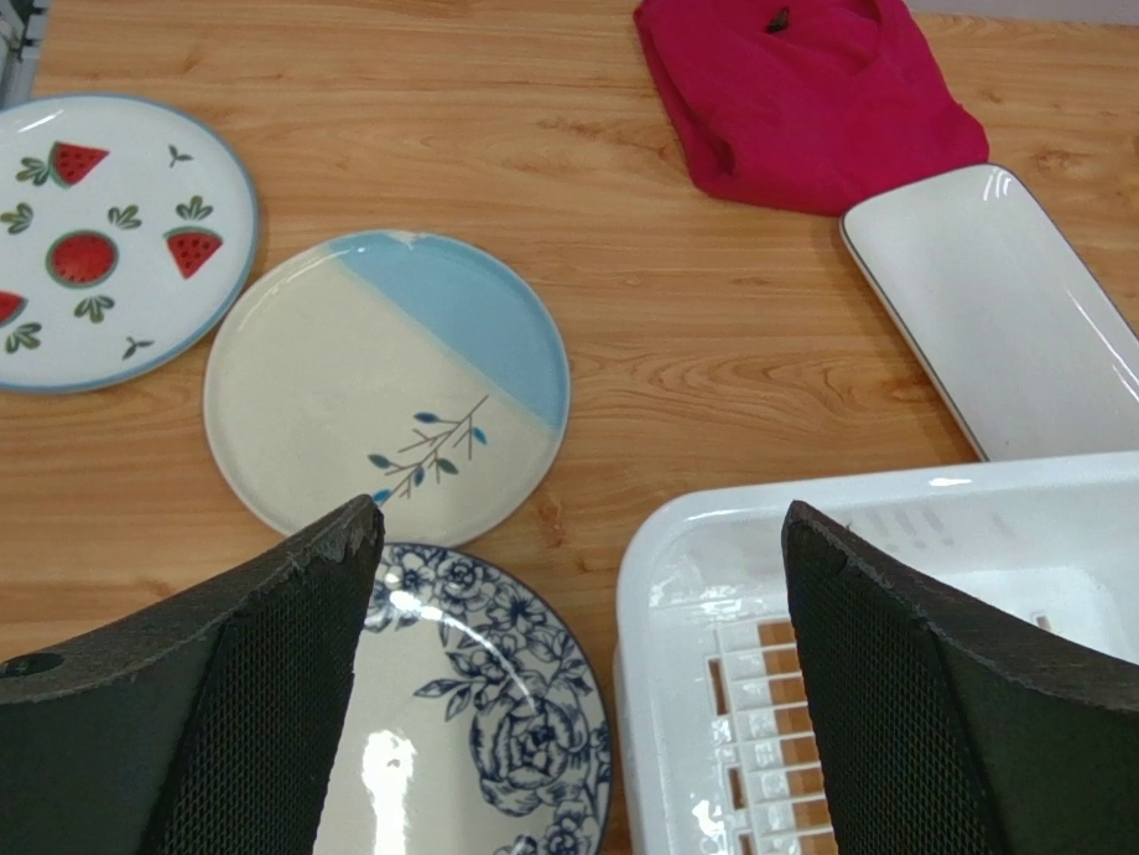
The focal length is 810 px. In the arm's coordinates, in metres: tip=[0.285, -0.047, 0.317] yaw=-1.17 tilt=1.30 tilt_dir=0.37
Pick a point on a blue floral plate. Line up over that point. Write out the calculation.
Blue floral plate: pixel (459, 708)
Spot straight below the gripper: (512, 684)
Gap right in the picture ≈ -0.026 m
Gap up in the picture ≈ -0.012 m
Picture right, in the arm's axes = (cos(yaw), sin(yaw)) = (cos(-1.17), sin(-1.17)) = (0.390, -0.921)
Picture up, in the arm's axes = (-sin(yaw), cos(yaw)) = (0.921, 0.390)
Move = gap right × picture right + gap up × picture up = -0.026 × (0.390, -0.921) + (-0.012) × (0.921, 0.390) = (-0.021, 0.019) m
Goal = tip + move = (0.285, -0.047) + (-0.021, 0.019) = (0.264, -0.028) m
Length of the move = √((-0.021)² + 0.019²) = 0.028 m
Lined up before moving (within 0.02 m)? 0.028 ≥ 0.02, so no
